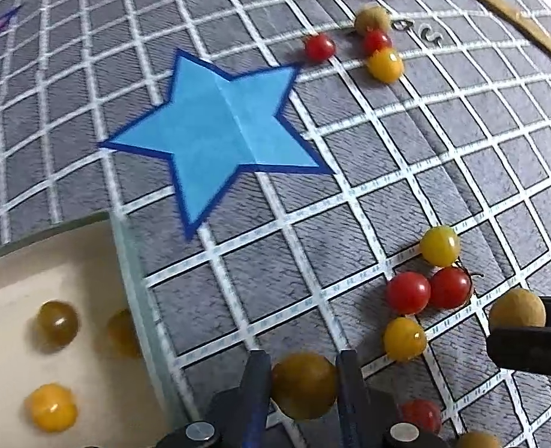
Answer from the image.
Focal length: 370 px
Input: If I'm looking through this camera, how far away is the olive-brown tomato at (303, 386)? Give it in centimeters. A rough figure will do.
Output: 10 cm
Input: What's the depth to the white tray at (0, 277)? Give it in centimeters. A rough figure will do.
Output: 16 cm
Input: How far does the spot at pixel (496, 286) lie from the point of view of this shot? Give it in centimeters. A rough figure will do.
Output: 18 cm
